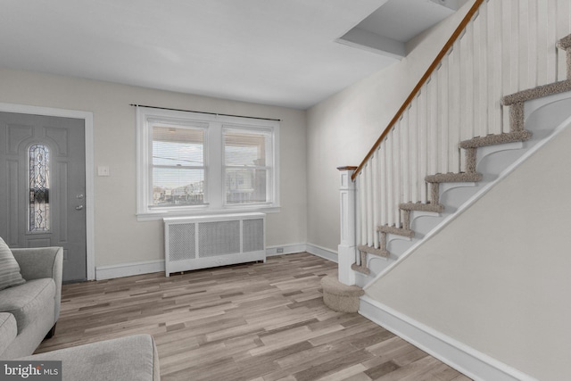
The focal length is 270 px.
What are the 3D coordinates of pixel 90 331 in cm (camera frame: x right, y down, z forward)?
(-161, 116, 224)

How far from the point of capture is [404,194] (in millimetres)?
2125

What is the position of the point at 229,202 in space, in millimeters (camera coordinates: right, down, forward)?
(-902, 202, 4391)

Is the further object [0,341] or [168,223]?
[168,223]

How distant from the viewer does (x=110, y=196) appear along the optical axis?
3.60m

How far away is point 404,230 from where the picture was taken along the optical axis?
207cm

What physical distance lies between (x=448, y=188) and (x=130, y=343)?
2.01m

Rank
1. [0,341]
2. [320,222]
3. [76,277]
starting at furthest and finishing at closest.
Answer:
[320,222]
[76,277]
[0,341]

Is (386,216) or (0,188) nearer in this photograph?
(386,216)

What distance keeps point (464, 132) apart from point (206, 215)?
3347 mm

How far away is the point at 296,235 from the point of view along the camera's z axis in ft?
16.0

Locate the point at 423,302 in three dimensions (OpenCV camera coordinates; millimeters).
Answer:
(1024, 829, 2018)

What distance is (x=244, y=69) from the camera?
10.5 feet

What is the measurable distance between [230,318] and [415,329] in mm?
1540

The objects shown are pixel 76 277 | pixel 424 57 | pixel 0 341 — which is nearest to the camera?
pixel 0 341

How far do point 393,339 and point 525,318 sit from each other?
89 centimetres

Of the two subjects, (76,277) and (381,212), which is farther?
(76,277)

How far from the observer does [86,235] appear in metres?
3.45

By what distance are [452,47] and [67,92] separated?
4139mm

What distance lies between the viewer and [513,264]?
1.55 metres

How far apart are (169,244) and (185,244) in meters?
0.19

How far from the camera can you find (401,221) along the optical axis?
86.4 inches

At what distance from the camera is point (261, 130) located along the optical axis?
15.1 ft
